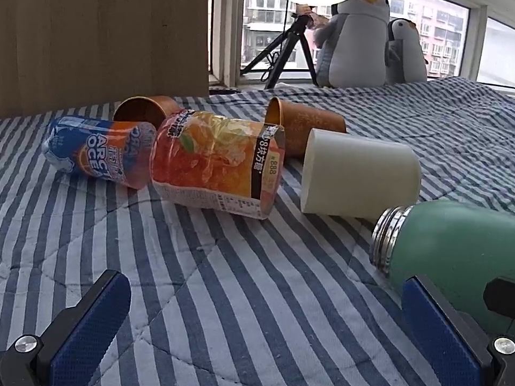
### Say the depth of the white cup. In inches, please. Use a full sentence.
Along the camera's viewing axis, the white cup is 9.9 inches out.

### Do you have the striped bedspread in sight?
yes

### Can you see a green cup?
yes

### Point to an orange-label bottle.
(217, 167)

